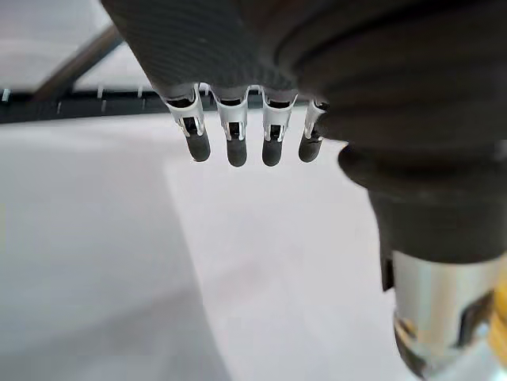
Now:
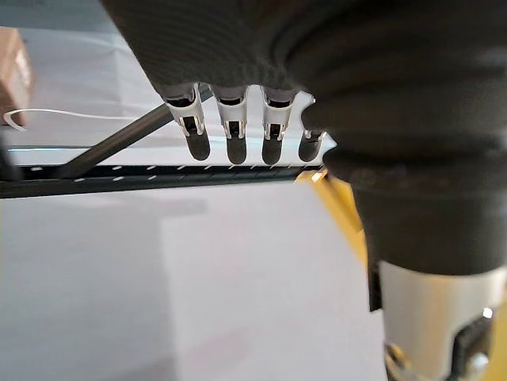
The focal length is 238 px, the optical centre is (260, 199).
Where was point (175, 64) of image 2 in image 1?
on the gripper
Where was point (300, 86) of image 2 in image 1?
on the gripper
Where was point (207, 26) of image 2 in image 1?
on the gripper
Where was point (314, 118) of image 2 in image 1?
on the gripper
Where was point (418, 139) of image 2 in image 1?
on the gripper
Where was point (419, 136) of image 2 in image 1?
on the gripper
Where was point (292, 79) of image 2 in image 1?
on the gripper
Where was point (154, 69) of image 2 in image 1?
on the gripper
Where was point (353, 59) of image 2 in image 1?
on the gripper
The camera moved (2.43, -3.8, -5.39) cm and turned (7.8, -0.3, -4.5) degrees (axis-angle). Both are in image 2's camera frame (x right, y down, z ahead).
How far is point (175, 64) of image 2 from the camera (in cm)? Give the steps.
Same point in image 1: it moves with the camera, so can't triangulate
Depth by eye ≈ 7.3 cm
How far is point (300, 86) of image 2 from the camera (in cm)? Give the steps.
Same point in image 1: it moves with the camera, so can't triangulate
Depth by eye ≈ 6.5 cm
